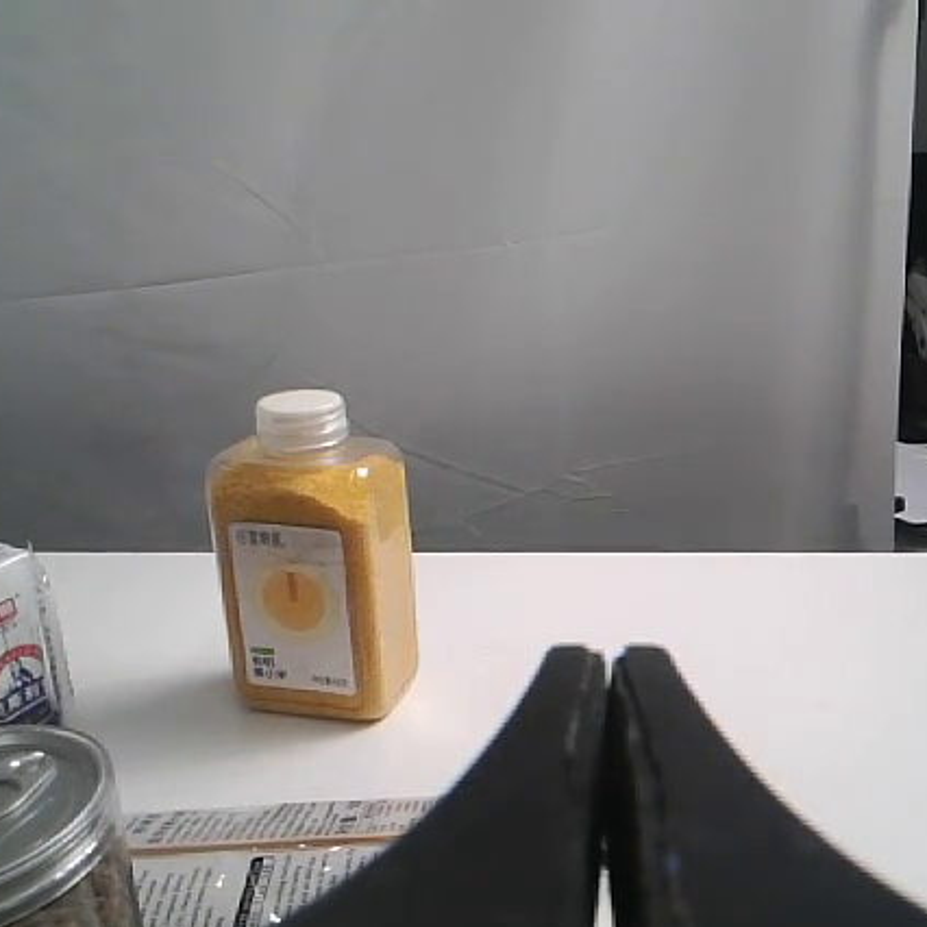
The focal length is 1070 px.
How much is the width of the yellow bottle, in inches? No need to be exact. Tell me briefly. 4 inches or so.
In the real world, how long is the yellow bottle, in inches? No need to be exact. Answer in a sentence. I'd say 6 inches.
I want to know how far the yellow bottle is from the camera. Give it in inches. No need to be exact. Tell me briefly. About 20 inches from the camera.
